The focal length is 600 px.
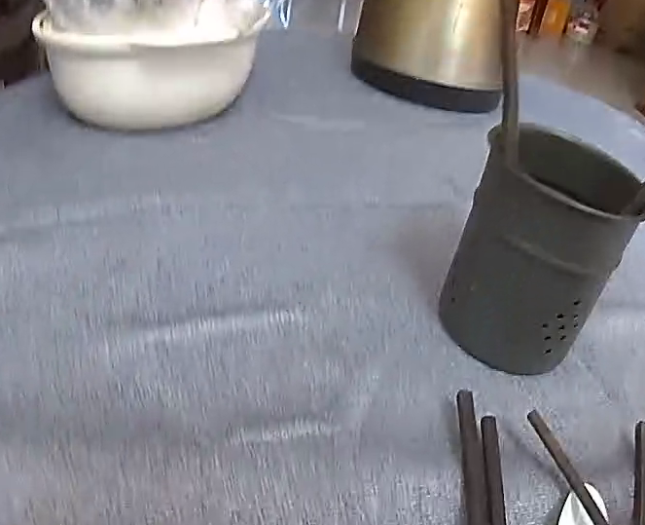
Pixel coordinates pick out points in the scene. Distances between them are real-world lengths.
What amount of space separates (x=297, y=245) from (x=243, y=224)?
0.114 feet

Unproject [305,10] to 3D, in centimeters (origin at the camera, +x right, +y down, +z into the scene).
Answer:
(-7.2, -145.6, 319.9)

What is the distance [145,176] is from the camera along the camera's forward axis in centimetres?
37.4

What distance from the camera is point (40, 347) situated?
9.78 inches

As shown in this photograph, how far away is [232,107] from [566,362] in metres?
0.323

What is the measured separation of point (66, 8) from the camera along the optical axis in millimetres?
364

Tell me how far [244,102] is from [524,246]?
310mm

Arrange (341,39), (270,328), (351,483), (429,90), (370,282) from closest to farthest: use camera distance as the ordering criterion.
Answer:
1. (351,483)
2. (270,328)
3. (370,282)
4. (429,90)
5. (341,39)

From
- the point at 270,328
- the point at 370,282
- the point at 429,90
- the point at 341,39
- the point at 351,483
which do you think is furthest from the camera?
the point at 341,39

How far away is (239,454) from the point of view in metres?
0.220

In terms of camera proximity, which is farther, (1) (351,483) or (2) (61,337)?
(2) (61,337)

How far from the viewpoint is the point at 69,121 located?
1.415 feet

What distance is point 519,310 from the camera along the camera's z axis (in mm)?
259

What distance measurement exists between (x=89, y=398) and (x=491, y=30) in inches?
18.26

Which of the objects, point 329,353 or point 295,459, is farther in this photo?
point 329,353

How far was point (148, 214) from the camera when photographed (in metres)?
0.340

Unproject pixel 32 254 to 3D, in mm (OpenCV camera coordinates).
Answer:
(-156, -11, 300)

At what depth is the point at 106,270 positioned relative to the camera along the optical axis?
0.970 ft

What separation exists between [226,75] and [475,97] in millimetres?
240

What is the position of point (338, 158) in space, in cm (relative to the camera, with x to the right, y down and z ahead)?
(1.2, -7.5, 42.6)

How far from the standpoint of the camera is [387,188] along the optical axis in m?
0.401

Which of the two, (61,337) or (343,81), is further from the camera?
(343,81)

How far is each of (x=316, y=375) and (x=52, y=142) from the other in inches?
10.99
